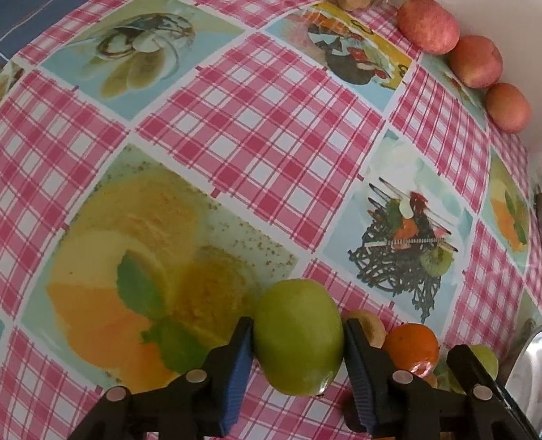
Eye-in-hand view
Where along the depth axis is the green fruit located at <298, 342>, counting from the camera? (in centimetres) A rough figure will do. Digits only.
9
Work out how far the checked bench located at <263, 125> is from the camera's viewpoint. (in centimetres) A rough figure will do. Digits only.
16
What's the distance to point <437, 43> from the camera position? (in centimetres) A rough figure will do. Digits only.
22
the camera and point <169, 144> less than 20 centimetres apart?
yes
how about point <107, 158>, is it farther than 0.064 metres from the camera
yes
